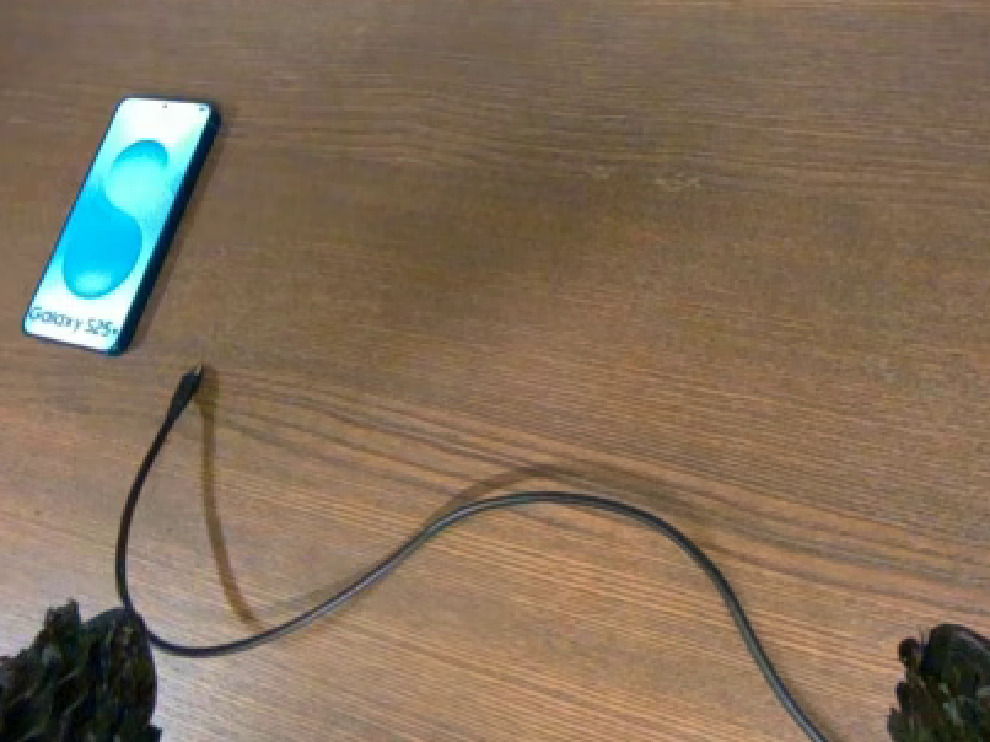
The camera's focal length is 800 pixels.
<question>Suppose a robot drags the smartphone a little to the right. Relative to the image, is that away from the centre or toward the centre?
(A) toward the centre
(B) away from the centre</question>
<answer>(A)</answer>
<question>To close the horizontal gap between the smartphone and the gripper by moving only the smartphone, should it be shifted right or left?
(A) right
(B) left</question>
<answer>(A)</answer>
